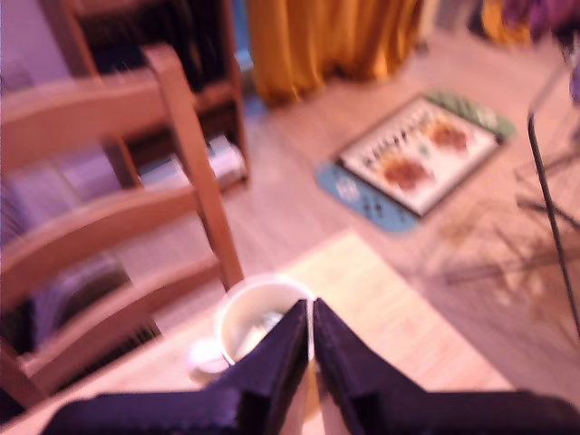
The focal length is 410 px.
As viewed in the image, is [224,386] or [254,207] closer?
[224,386]

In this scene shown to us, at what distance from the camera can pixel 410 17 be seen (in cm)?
189.2

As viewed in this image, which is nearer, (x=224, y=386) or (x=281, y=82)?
(x=224, y=386)

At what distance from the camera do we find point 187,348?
385 millimetres

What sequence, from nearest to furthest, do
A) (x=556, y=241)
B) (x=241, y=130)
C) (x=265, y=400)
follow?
(x=265, y=400)
(x=556, y=241)
(x=241, y=130)

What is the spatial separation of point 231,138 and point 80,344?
3.353ft

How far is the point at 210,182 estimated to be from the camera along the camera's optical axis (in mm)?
522

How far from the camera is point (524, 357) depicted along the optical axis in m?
1.128

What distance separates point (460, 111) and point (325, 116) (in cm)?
61.2

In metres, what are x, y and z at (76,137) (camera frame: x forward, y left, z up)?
(0.413, 0.217, 0.084)

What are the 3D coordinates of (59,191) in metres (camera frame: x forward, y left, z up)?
(0.692, 0.393, 0.050)

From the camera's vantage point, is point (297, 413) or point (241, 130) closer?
point (297, 413)

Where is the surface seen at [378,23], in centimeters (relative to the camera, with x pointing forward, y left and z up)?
(180.9, -37.5, 87.2)

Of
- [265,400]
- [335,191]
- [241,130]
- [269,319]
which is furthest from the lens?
[335,191]

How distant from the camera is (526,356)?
1130mm

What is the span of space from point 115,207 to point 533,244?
53.71 inches

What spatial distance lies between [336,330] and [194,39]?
47.66 inches

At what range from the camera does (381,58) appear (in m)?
1.954

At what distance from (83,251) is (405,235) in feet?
3.685

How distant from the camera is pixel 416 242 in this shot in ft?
4.557

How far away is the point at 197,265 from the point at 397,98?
1620 mm

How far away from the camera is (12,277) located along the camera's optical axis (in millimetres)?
443

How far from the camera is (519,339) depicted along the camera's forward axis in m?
1.163
